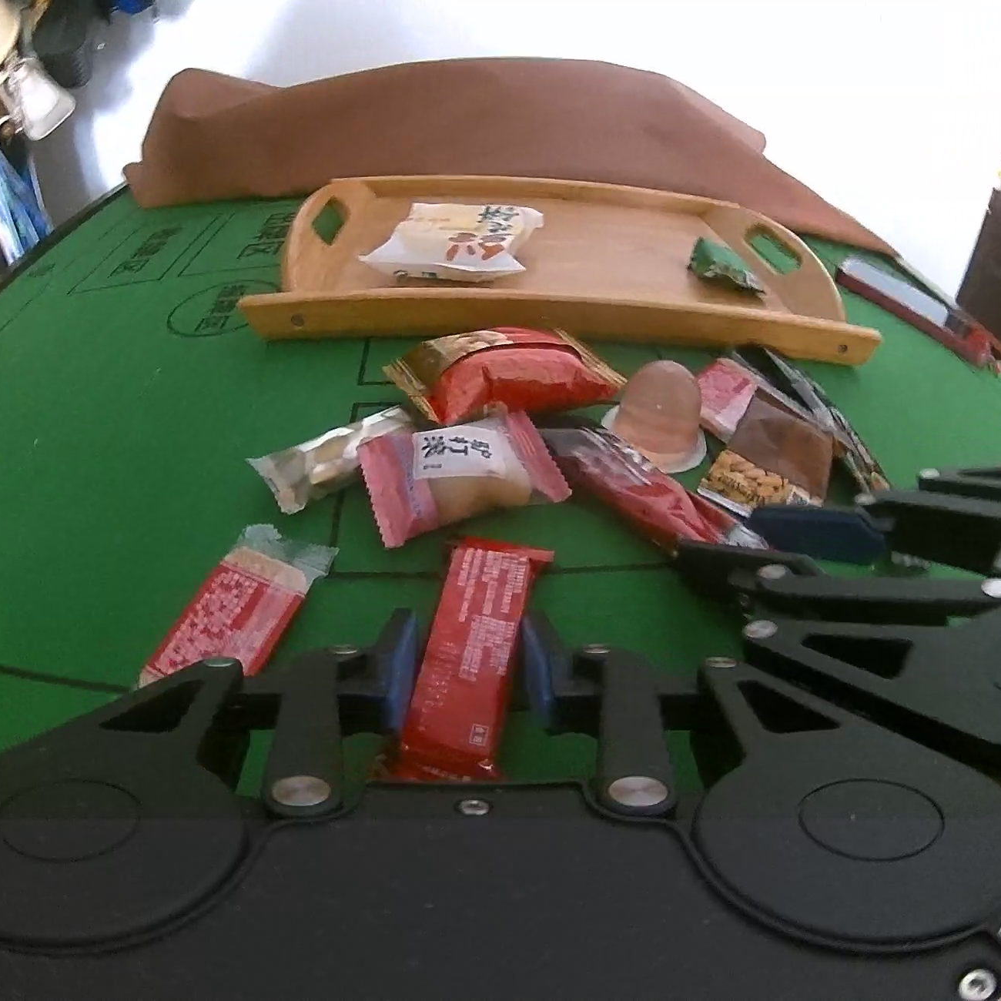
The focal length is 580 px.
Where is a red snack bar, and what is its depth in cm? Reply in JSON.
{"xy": [452, 731], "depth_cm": 12.8}
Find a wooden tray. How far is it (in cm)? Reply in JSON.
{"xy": [606, 262], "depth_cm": 36.9}
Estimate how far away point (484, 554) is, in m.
0.18
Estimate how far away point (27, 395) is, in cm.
27.0
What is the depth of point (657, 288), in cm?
34.5
